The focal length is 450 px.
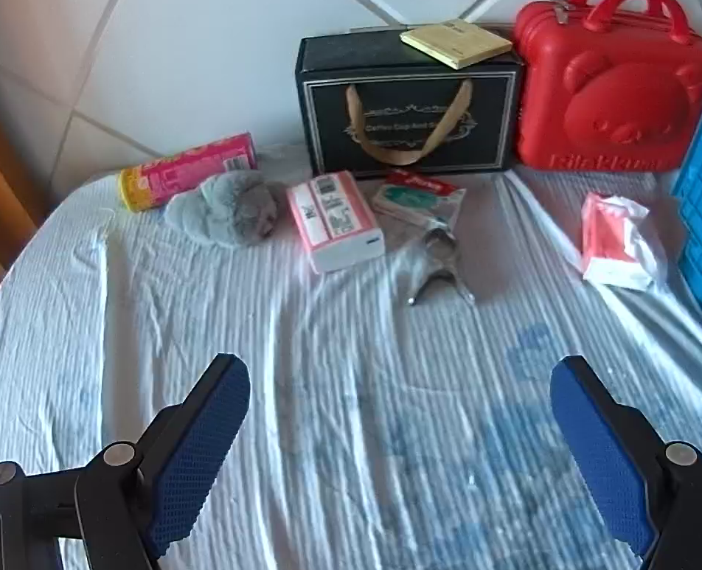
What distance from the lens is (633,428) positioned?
0.255 feet

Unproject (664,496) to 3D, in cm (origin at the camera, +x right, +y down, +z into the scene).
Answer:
(5.4, 4.0, 6.1)

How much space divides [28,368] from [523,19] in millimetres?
806

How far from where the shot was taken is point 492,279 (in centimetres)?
51.8

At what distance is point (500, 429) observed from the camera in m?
0.418

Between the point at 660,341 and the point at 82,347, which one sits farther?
the point at 82,347

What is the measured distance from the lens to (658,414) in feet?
1.286

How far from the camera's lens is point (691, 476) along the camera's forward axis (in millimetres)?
62

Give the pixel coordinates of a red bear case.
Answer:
[613,94]

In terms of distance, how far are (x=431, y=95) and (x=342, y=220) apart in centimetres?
18.8

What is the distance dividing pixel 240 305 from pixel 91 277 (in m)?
0.249

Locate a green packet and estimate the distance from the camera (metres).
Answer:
(419, 197), 0.580 metres

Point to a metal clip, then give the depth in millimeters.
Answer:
[437,266], 514 millimeters

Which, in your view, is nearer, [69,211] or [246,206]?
[246,206]

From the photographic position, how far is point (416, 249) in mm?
555

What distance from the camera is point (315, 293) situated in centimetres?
53.4

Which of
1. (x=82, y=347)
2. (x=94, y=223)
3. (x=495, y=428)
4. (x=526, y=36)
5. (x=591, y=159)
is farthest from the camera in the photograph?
(x=94, y=223)

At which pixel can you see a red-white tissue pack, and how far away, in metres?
(617, 241), 0.461 metres

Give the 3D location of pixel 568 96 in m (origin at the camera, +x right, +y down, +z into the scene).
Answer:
(0.264, -0.229, 0.478)

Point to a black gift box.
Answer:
[411,108]

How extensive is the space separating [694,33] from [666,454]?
653 millimetres

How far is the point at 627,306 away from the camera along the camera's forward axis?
1.526 ft

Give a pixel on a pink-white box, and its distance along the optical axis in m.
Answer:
[338,219], 0.527 m
